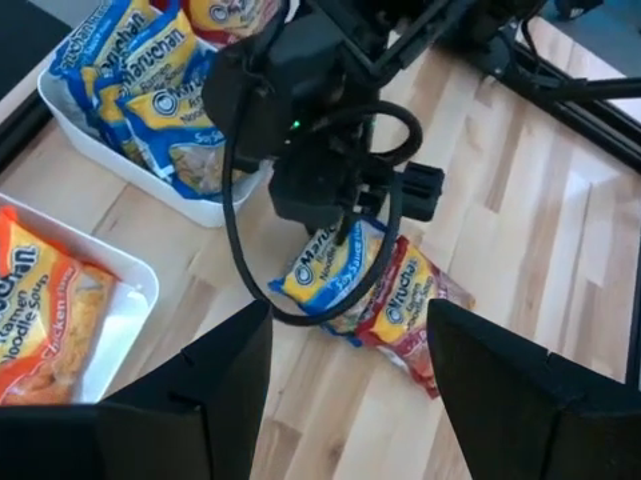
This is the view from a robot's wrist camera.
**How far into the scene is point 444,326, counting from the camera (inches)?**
Close to 4 inches.

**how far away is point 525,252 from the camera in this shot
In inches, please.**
The camera is 22 inches from point 525,252.

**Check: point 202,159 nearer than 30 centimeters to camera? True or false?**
False

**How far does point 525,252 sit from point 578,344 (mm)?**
Just about 131 millimeters.

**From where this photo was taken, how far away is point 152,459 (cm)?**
Somewhere near 4 centimeters.

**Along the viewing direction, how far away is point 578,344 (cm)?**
Close to 55 centimeters.

